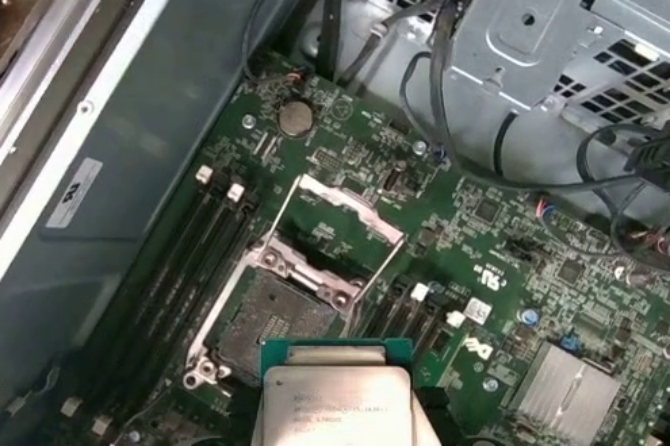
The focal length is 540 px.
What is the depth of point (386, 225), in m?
0.31
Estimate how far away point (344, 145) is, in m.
0.32
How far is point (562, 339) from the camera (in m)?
0.30
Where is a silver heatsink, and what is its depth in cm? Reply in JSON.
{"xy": [565, 396], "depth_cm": 29.3}
